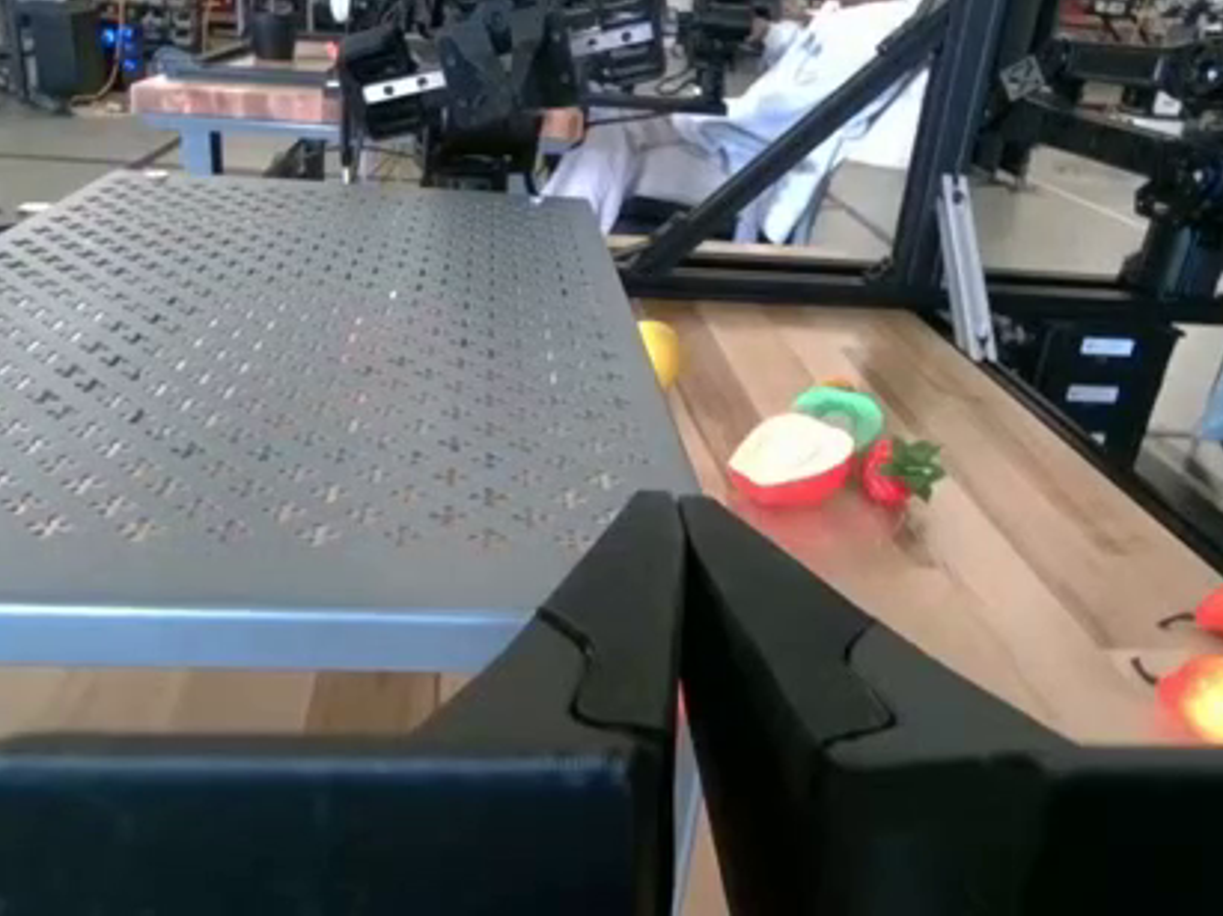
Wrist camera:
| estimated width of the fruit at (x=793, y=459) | 6 cm. |
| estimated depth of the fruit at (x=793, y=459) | 49 cm. |
